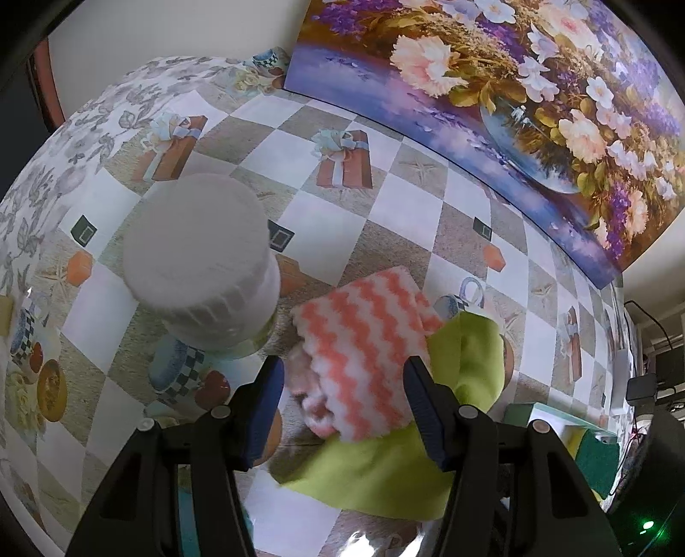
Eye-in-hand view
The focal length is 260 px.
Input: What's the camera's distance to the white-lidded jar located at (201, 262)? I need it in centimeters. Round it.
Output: Approximately 7 cm.
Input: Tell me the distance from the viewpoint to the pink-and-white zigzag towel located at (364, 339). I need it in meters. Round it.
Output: The depth is 0.14 m.
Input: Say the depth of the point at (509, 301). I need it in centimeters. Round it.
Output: Estimated at 22 cm.
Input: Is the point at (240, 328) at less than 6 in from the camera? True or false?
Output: True
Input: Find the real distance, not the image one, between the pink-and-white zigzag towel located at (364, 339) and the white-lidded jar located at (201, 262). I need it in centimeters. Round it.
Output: I'd say 10 cm.
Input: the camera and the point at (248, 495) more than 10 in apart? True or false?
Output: False
